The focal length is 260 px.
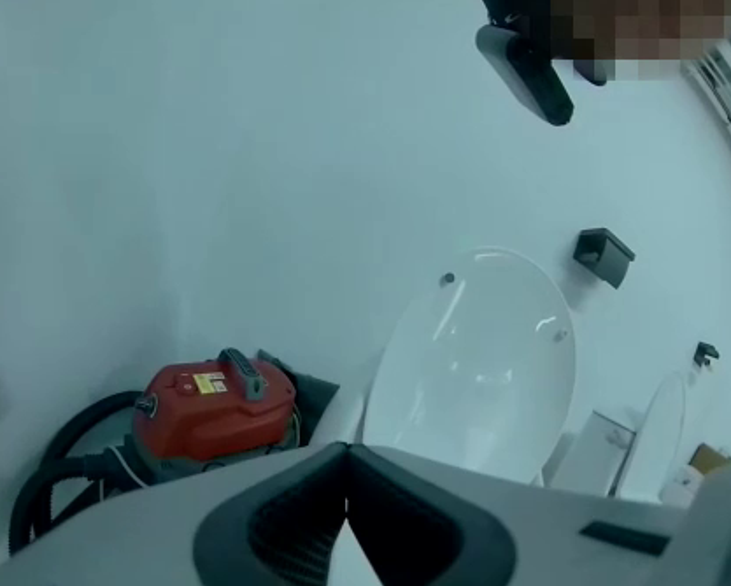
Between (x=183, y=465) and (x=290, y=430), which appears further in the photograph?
(x=290, y=430)

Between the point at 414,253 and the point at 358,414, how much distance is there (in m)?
0.484

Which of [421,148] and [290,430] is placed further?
[421,148]

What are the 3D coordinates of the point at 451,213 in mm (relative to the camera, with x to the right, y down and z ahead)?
(237, -221, 711)

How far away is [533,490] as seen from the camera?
6.0 centimetres

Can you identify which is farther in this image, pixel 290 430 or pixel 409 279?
pixel 409 279

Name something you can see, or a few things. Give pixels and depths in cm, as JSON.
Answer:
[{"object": "red vacuum cleaner", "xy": [218, 404], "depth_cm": 37.1}, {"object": "raised lid", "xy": [472, 362], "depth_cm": 40.0}]

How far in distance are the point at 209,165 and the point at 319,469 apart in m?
0.754

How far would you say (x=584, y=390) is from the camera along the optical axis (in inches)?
30.95

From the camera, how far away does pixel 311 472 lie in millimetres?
77

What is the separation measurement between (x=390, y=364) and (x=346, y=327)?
38.0cm

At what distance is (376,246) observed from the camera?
712 mm

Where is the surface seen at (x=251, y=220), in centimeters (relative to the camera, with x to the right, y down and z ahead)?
(-31.5, -20.8, 69.3)

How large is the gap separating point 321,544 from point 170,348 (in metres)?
0.775

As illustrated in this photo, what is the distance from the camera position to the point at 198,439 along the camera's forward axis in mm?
326

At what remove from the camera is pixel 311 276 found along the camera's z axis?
0.714 meters

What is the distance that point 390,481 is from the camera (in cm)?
7.3

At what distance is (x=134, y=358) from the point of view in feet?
1.577
